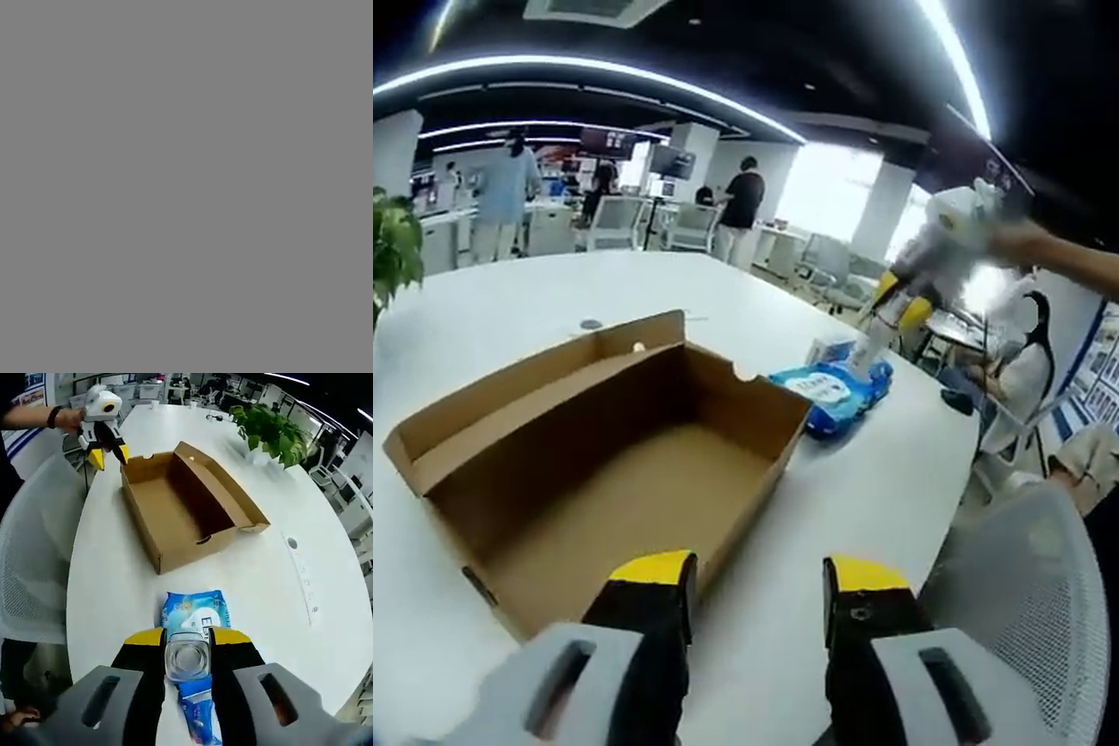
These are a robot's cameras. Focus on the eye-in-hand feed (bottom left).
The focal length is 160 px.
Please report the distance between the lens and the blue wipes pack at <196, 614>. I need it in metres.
I'd say 0.256 m.

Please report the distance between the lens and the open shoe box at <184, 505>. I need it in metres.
I'd say 0.408 m.

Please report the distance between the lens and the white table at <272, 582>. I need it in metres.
I'd say 0.352 m.

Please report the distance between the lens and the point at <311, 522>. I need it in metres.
I'd say 0.503 m.

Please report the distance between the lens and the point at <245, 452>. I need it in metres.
I'd say 0.599 m.

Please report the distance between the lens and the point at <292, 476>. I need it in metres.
I'd say 0.657 m.

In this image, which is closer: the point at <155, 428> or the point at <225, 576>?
It looks like the point at <225, 576> is nearer.

